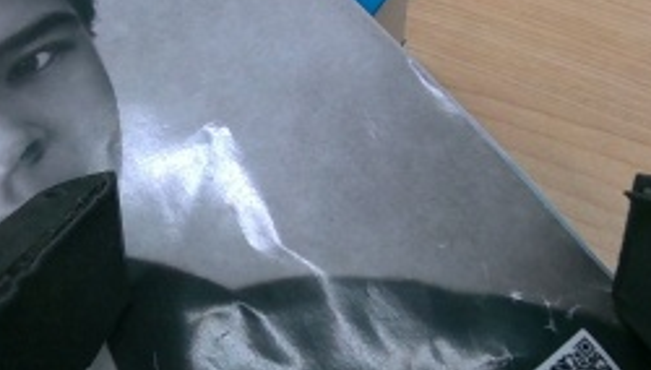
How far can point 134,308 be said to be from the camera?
9.5cm

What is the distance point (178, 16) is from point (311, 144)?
4.8cm

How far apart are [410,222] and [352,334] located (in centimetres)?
2.2

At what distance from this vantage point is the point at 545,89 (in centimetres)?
17.8

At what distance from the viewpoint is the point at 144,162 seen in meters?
0.11

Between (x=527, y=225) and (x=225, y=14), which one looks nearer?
(x=527, y=225)

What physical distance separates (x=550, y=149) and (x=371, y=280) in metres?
0.10

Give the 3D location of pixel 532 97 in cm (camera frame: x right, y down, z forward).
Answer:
(6.5, -2.7, 17.7)

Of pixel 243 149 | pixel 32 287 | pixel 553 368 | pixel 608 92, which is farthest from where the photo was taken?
pixel 608 92

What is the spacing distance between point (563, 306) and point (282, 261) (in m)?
0.05

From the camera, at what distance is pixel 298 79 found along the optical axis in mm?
116

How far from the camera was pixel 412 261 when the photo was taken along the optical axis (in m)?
0.10

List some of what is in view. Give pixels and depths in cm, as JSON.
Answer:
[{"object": "cover", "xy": [290, 110], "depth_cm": 11.2}]

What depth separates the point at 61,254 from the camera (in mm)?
69

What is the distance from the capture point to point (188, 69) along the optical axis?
120 mm

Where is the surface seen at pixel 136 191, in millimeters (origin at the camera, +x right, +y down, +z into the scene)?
(-35, 1, 105)

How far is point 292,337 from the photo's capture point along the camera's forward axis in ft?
0.30
